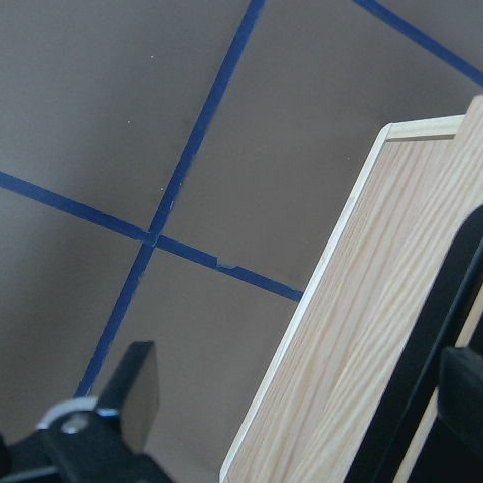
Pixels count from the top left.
### Is the bar @ column 470, row 285 higher or lower than the gripper's aim point in the wrist camera, and by what distance in inches?
1.2 in up

### How far is the bar @ column 470, row 285 laterally from where the fingertips are in inches?
1.9 in to the right

### How far back from the lens is the bar @ column 470, row 285 in inches?
5.2 in

